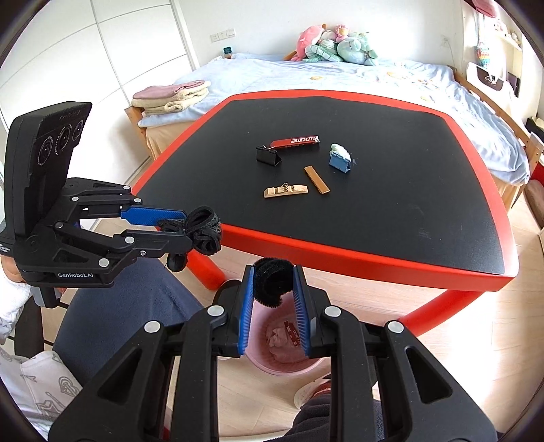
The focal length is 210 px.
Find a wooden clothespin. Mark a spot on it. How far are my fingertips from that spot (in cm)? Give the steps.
Where the fingertips would meet: pixel (273, 278), depth ~ 12.9 cm
Wooden clothespin: pixel (286, 189), depth ~ 27.5 cm
Forward = object depth - fingertip depth = 27.5 - 12.9 = 14.6 cm
Right of the fingertips ~ 1.8 cm
Down from the fingertips ~ -7.7 cm
Distance = sqrt(forward**2 + right**2 + down**2) = sqrt(14.6**2 + 1.8**2 + (-7.7)**2) = 16.6 cm
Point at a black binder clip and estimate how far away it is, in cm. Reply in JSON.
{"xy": [267, 155], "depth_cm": 32.3}
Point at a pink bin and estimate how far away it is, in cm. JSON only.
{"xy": [257, 330], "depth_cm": 51.2}
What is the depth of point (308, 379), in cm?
47.4
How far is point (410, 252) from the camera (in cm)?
19.3
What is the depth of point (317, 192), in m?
0.27
